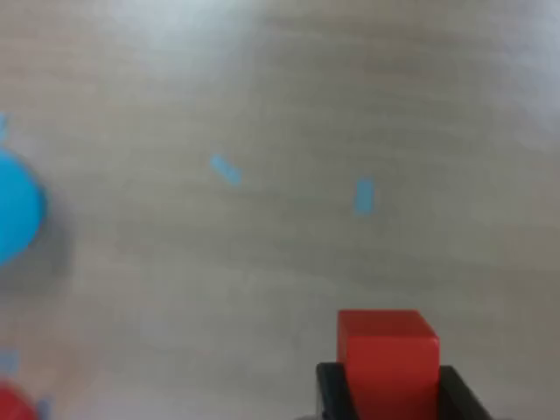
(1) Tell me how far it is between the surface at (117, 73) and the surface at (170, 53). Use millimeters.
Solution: 36 mm
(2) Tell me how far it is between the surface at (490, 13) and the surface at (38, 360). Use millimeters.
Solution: 384 mm
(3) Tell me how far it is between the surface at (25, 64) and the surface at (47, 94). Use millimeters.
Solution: 22 mm
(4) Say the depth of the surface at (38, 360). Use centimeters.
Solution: 39.7 cm
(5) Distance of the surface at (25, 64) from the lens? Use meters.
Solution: 0.335 m
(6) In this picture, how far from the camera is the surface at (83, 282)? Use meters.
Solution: 0.377 m
